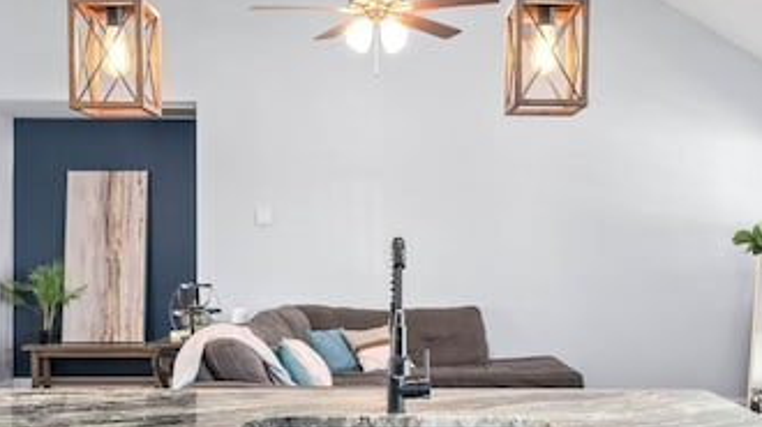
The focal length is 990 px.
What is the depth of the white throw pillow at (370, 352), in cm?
607.2
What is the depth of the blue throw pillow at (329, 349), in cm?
591.0
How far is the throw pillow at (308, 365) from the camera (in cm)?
472.7
